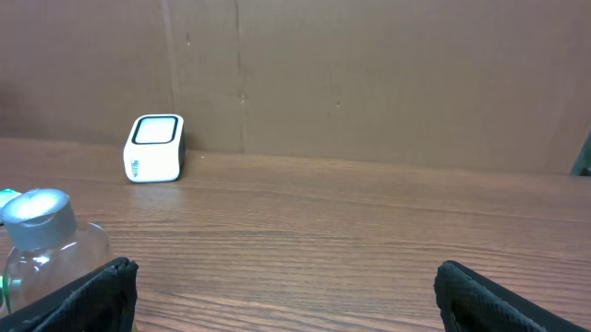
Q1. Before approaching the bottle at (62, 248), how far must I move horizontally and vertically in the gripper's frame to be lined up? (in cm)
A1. left 13.9cm and down 4.9cm

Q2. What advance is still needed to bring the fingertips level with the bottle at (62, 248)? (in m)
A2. about 0.069m

